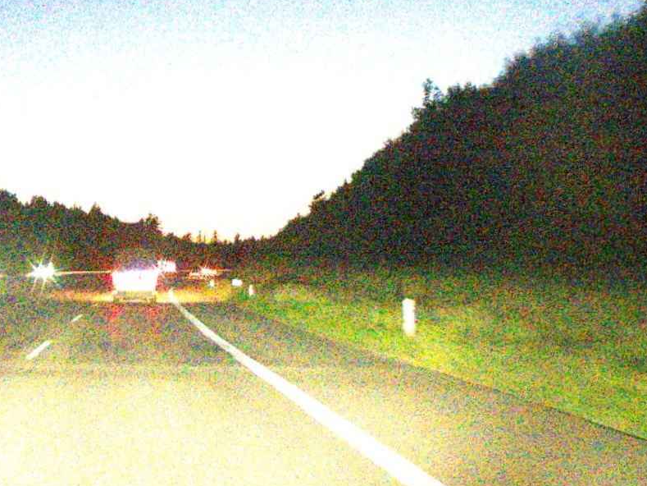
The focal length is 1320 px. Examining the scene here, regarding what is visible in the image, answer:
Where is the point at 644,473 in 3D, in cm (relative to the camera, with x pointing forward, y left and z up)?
(1064, -246, -170)

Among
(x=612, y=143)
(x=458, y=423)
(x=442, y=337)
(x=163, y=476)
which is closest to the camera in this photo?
(x=163, y=476)

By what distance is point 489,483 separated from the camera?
9.82 meters

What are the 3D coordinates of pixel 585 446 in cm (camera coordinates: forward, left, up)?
(1207, -230, -171)

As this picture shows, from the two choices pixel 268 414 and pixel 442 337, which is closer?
pixel 268 414

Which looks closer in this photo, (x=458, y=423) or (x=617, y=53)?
(x=458, y=423)

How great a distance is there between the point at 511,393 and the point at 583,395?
1099 millimetres

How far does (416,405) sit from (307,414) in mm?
1799

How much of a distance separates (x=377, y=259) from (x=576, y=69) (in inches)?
435

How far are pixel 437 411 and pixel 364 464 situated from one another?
4247 millimetres

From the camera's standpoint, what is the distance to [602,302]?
2712cm

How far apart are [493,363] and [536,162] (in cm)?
2566

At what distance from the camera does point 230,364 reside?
70.5 ft

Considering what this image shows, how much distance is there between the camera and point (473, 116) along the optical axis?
64.4 meters

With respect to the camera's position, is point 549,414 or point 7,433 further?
point 549,414

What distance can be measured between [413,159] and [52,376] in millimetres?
58613

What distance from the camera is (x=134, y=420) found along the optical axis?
13025 millimetres

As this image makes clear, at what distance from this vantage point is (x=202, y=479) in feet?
31.5

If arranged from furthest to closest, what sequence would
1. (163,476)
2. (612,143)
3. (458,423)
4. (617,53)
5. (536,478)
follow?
(617,53)
(612,143)
(458,423)
(536,478)
(163,476)

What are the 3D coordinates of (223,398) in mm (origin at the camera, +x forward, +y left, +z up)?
(15297, 1152, -1720)

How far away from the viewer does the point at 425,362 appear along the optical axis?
891 inches

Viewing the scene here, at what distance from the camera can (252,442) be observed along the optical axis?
38.3 ft

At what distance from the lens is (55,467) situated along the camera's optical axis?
9.81 m
